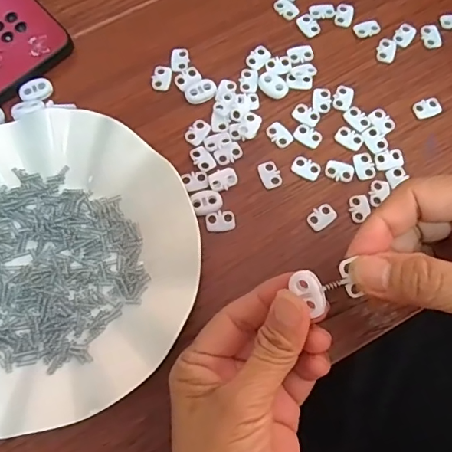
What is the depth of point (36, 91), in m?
0.327
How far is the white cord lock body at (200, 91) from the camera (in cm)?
33.0
